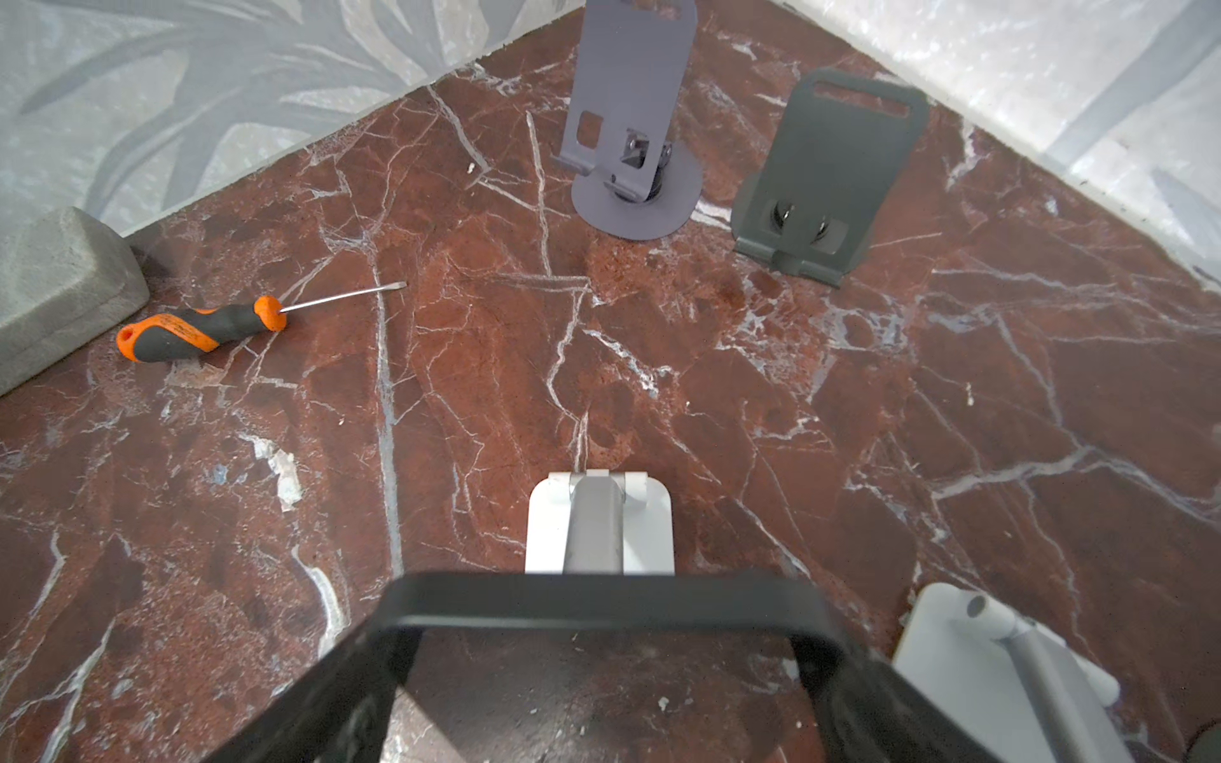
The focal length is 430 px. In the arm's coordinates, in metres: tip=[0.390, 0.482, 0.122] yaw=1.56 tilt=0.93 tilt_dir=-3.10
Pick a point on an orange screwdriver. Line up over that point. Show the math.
Orange screwdriver: at (184, 332)
Going straight down, the gripper lands at: (614, 622)
Offset right in the picture ≈ -0.232 m
Offset up in the picture ≈ 0.130 m
Picture right, in the arm's axes = (cos(yaw), sin(yaw)) = (cos(1.56), sin(1.56)) = (0.011, 1.000)
Picture up, in the arm's axes = (-sin(yaw), cos(yaw)) = (-1.000, 0.011)
Move = offset right × picture right + offset up × picture up = -0.232 × (0.011, 1.000) + 0.130 × (-1.000, 0.011) = (-0.133, -0.231) m
Goal = tip + move = (0.390, 0.482) + (-0.133, -0.231) = (0.257, 0.251) m
Distance to move = √((-0.133)² + (-0.231)²) = 0.267 m
Lined up to begin with (within 0.02 m)? 0.267 ≥ 0.02, so no
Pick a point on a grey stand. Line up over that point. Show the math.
Grey stand: at (807, 205)
Going straight down, the gripper lands at: (614, 622)
Offset right in the picture ≈ 0.103 m
Offset up in the picture ≈ 0.178 m
Picture right, in the arm's axes = (cos(yaw), sin(yaw)) = (cos(1.56), sin(1.56)) = (0.011, 1.000)
Picture up, in the arm's axes = (-sin(yaw), cos(yaw)) = (-1.000, 0.011)
Move = offset right × picture right + offset up × picture up = 0.103 × (0.011, 1.000) + 0.178 × (-1.000, 0.011) = (-0.177, 0.105) m
Goal = tip + move = (0.390, 0.482) + (-0.177, 0.105) = (0.213, 0.587) m
Distance to move = √((-0.177)² + 0.105²) = 0.206 m
Lined up to begin with (within 0.02 m)? 0.206 ≥ 0.02, so no
